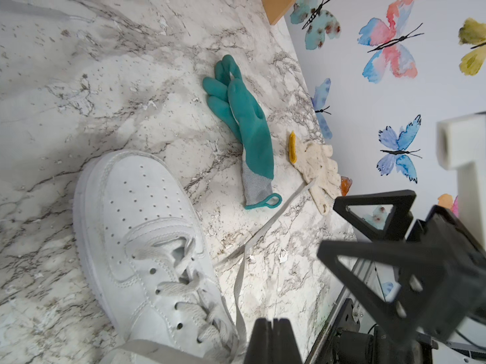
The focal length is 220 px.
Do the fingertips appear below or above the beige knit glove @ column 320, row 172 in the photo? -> Below.
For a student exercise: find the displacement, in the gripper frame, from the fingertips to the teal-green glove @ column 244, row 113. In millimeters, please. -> 33 millimetres to the left, 54 millimetres up, 254 millimetres forward.
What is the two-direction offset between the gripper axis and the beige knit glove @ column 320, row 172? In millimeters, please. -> 114 millimetres to the right, 80 millimetres down.
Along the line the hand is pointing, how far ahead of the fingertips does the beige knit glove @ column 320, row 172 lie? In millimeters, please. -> 410 millimetres.
